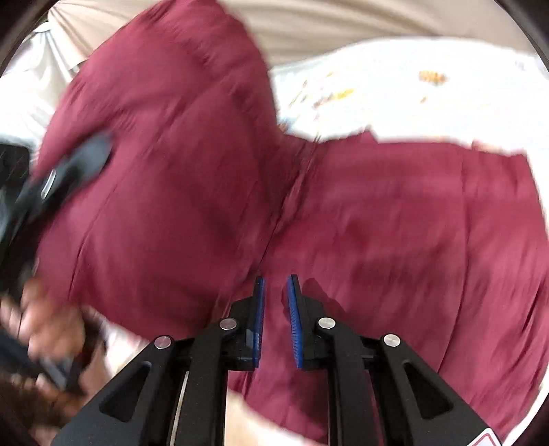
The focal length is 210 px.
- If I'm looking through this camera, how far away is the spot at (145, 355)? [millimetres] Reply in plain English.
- About 56 mm from the camera.
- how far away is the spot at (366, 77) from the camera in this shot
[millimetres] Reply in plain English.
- Maybe 250 mm.
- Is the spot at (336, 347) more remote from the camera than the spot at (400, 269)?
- No.
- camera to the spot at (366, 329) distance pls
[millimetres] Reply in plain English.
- The depth is 101 mm.
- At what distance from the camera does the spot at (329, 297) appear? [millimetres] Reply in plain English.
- The depth is 123 mm.
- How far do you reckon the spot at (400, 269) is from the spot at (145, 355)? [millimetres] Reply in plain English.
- ~133 mm
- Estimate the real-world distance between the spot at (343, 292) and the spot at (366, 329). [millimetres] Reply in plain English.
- 27 mm or so.
